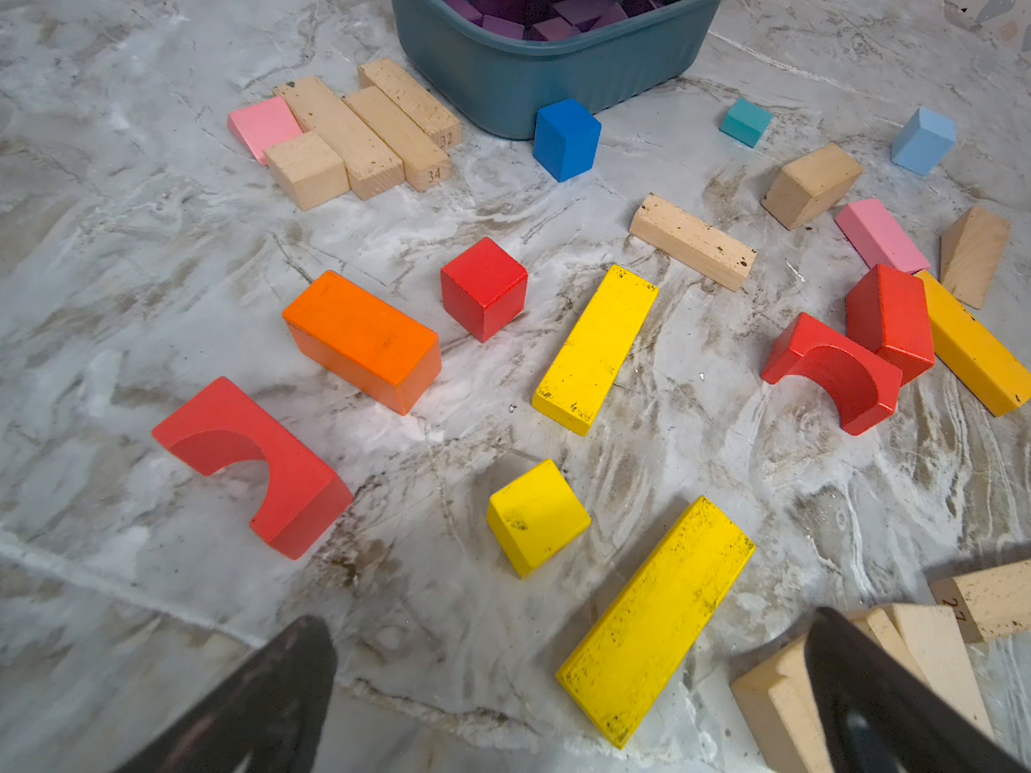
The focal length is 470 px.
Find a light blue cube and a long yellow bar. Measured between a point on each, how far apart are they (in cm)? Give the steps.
Light blue cube: at (926, 139), depth ~ 36.0 cm
Long yellow bar: at (617, 672), depth ~ 16.3 cm
Offset across the image ~ 36.4 cm
Depth offset = 36.0 - 16.3 = 19.7 cm
Total distance = sqrt(offset across the image**2 + depth offset**2) = sqrt(36.4**2 + 19.7**2) = 41.4 cm
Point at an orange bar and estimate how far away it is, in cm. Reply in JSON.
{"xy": [350, 332], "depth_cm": 19.0}
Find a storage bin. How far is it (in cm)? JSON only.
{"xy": [501, 78], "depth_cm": 26.4}
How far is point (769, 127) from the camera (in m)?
0.372
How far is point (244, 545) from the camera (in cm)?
17.4
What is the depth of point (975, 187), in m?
0.386
